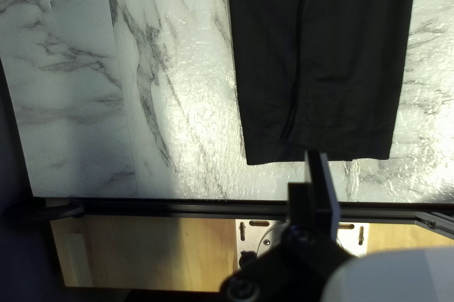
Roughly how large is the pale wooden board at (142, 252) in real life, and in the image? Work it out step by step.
Actual span ~ 28.0 cm
Edges: (57, 250), (234, 255)
Apparent span = sqrt((234 - 57)**2 + (255 - 250)**2) = 177 px
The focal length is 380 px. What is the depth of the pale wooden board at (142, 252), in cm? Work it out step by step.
Distance = focal length * actual span / apparent span = 380 * 28.0 / 177 = 60.1 cm
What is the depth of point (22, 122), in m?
0.510
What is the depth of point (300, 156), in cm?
48.4
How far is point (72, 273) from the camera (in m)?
0.600
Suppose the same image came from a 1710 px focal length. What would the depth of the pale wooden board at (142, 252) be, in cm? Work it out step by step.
Distance = focal length * actual span / apparent span = 1710 * 28.0 / 177 = 270.5 cm
